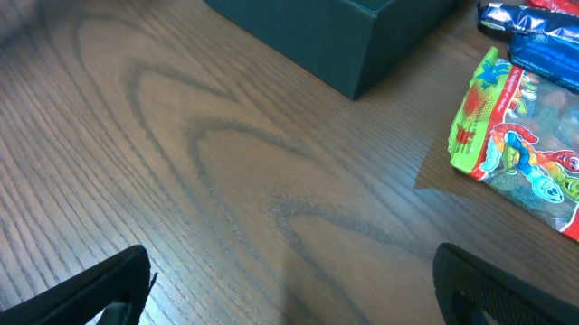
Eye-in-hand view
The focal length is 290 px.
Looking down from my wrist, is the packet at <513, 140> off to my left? No
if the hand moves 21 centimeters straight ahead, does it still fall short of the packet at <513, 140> No
